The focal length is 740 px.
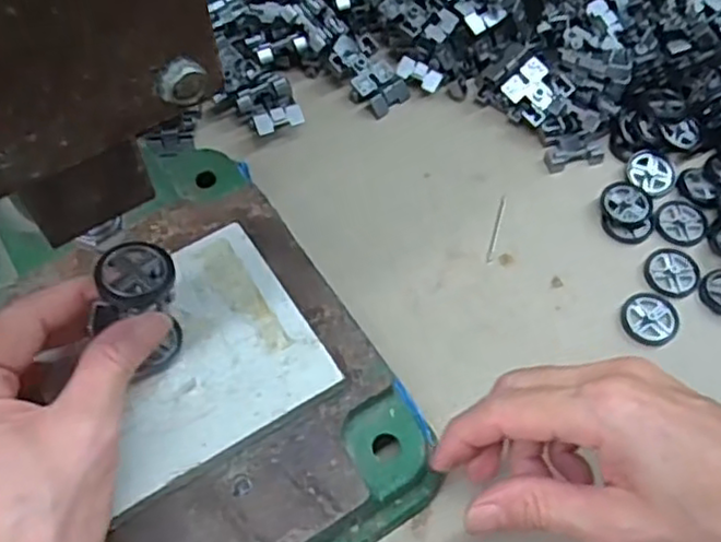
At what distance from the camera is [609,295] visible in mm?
380

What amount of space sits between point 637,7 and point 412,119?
0.15 metres

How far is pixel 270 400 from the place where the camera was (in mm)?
297

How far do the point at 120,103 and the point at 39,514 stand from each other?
0.13m

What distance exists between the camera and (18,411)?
0.796ft

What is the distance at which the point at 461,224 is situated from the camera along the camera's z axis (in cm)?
40.4

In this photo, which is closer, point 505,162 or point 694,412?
point 694,412

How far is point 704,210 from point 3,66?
0.36m

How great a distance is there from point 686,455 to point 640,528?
2.8cm

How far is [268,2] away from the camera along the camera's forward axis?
45.0 centimetres

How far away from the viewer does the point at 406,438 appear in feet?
1.04

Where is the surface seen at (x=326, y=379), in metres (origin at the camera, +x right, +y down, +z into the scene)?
(-0.014, 0.044, 0.302)

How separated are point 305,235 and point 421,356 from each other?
0.292 ft

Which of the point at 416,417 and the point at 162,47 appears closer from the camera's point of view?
the point at 162,47

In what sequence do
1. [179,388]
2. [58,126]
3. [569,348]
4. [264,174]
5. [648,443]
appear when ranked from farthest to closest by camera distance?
[264,174]
[569,348]
[179,388]
[648,443]
[58,126]

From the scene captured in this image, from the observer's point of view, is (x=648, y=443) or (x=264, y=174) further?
(x=264, y=174)

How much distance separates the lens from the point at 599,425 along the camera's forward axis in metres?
0.25

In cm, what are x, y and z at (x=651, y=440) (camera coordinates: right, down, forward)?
(9.5, 5.5, 24.1)

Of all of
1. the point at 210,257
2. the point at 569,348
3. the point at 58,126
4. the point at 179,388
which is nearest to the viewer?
the point at 58,126

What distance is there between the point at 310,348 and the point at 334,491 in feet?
0.19

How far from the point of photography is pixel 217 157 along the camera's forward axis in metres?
0.40

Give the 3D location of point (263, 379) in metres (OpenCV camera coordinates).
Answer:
(-0.039, 0.044, 0.302)

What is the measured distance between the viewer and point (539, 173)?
1.386 ft
